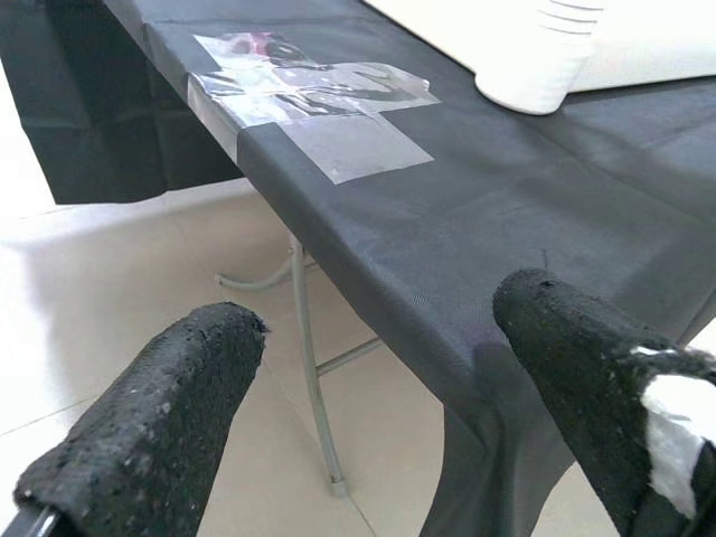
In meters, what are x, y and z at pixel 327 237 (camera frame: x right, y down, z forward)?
(-0.014, -0.014, 0.202)

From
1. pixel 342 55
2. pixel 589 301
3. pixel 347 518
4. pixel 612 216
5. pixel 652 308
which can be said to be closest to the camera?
pixel 589 301

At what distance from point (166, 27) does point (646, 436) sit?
14.68 inches

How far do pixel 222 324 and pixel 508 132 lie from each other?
0.251 meters

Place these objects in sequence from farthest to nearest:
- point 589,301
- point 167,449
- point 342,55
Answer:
point 342,55, point 589,301, point 167,449

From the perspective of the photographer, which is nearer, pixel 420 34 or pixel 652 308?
pixel 652 308

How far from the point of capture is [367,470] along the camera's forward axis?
85.1 cm

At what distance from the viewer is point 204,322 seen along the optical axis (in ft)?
0.275

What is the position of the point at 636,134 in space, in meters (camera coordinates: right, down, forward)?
(0.193, -0.094, 0.312)

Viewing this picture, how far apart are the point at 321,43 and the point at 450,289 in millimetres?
254

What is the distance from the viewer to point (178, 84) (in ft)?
0.987

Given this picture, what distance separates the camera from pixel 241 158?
0.813ft

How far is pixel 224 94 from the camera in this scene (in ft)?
0.858

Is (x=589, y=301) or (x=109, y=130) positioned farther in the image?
(x=109, y=130)

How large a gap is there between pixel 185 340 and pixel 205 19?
1.138 feet

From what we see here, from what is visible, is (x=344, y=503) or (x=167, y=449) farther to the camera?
(x=344, y=503)

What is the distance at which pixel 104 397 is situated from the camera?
0.208 ft

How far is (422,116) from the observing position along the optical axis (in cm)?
28.1

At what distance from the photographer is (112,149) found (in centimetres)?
87.3

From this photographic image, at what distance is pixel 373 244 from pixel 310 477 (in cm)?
74.9

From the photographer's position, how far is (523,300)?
9.8cm

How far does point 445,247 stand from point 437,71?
0.204m

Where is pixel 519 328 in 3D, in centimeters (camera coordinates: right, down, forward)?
(3.5, 1.2, 9.7)
